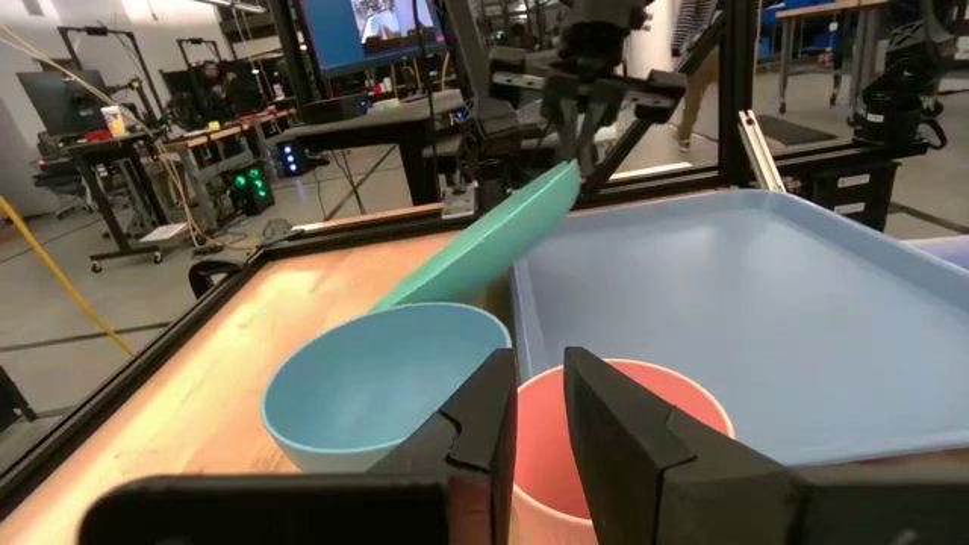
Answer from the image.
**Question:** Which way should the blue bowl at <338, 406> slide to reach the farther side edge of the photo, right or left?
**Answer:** Right.

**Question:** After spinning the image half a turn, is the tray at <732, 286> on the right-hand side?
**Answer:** No.

